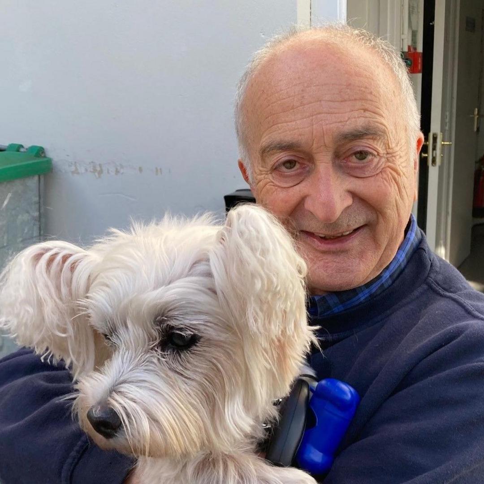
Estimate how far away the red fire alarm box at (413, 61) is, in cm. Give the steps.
Opposite edges: (410, 45), (410, 73)
Physical size ~ 14.2 cm
Apparent size = 73 - 45 = 28 px
Focal length ~ 620 px
Depth = focal length * physical size / apparent size = 620 * 14.2 / 28 = 314.4 cm
